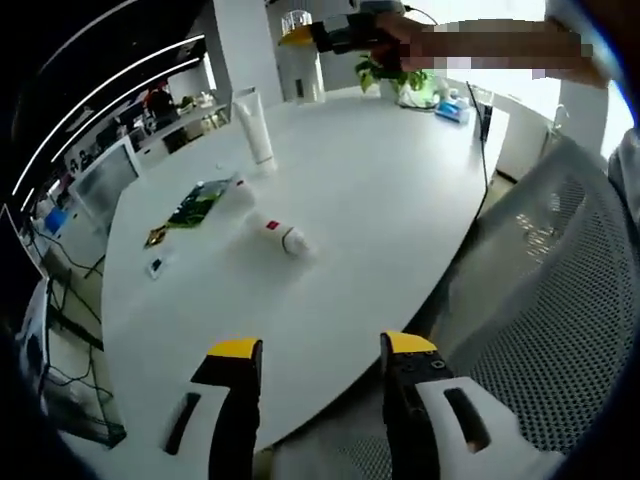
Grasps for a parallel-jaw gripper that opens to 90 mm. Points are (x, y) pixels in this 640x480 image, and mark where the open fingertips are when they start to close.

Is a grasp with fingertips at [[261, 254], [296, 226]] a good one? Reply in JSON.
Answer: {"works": true}

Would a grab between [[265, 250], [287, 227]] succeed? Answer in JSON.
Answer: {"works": true}

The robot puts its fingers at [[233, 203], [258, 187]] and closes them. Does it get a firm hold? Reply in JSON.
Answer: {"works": true}

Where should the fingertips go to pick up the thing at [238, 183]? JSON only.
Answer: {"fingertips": [[232, 198], [253, 187]]}

